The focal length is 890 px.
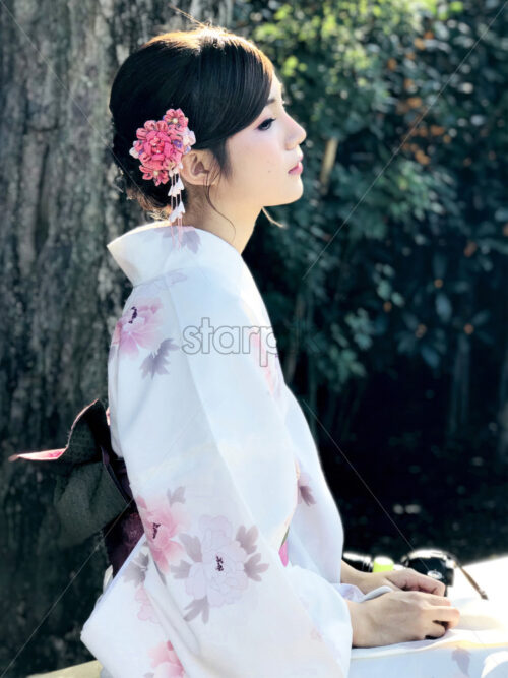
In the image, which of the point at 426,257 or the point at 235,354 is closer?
the point at 235,354

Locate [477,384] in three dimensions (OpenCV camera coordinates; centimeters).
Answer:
(127, 26, 507)

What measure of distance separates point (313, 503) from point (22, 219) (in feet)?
3.48

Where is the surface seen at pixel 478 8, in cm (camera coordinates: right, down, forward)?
(111, -163, 442)

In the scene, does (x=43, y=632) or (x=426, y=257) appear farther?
(x=426, y=257)

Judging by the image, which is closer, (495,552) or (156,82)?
(156,82)

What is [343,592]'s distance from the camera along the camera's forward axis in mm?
1641

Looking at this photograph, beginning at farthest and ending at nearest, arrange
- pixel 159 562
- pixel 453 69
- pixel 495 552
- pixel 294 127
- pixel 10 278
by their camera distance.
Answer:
pixel 453 69 > pixel 495 552 > pixel 10 278 > pixel 294 127 > pixel 159 562

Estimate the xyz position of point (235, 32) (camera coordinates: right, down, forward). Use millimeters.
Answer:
(-74, -1202, 3496)

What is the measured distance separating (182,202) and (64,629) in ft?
4.17

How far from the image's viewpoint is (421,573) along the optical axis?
169 cm

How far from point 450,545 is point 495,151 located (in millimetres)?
1987

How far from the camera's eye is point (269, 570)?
4.40 ft

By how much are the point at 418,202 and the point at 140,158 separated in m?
2.46

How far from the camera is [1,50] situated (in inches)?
86.3

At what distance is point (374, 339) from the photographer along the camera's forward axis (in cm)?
438

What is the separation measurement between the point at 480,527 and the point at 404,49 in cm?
216

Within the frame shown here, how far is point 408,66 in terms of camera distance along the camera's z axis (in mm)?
4035

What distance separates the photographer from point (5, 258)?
7.29 feet

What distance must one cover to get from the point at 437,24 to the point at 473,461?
6.86ft

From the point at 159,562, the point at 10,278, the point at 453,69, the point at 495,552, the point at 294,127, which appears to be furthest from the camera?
the point at 453,69

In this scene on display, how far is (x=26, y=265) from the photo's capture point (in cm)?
223

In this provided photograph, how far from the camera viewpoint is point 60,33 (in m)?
2.18
